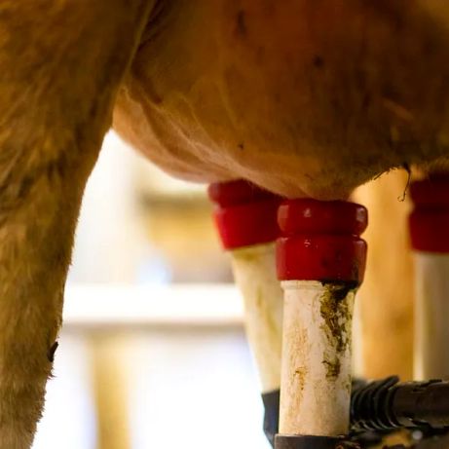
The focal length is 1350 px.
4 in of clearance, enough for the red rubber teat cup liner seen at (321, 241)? Yes.
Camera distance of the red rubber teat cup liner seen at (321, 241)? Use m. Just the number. 0.885
